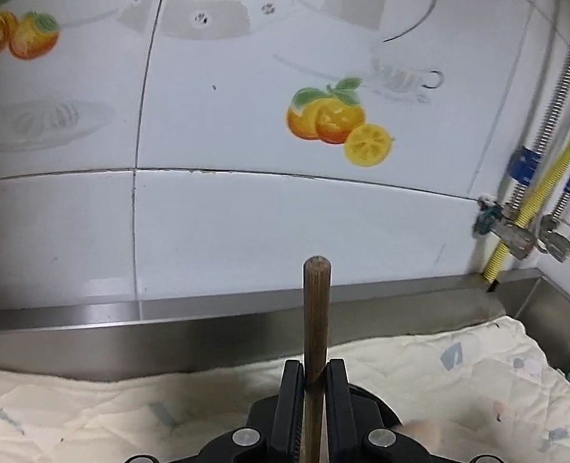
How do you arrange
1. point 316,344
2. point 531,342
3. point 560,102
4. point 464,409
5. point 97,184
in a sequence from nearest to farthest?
point 316,344 → point 97,184 → point 560,102 → point 464,409 → point 531,342

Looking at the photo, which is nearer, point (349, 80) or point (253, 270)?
point (349, 80)

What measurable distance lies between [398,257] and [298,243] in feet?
0.419

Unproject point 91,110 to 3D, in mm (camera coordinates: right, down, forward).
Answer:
(-120, -79, 184)

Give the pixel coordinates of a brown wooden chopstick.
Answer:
(315, 333)

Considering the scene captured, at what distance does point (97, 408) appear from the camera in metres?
0.248

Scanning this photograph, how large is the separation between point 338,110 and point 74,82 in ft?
0.608

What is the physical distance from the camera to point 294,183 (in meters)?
0.269

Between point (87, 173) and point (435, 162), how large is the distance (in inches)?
11.69

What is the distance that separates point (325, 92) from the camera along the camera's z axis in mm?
239

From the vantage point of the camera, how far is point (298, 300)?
30.8 centimetres

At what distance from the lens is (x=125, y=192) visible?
22.1cm

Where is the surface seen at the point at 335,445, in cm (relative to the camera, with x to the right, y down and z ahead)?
(1.1, 5.1, 7.2)

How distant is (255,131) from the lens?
0.236 metres

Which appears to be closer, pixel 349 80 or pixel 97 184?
pixel 97 184

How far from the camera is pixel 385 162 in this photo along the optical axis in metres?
0.291

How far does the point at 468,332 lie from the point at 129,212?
18.03 inches

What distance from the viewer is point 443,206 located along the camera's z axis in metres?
0.349
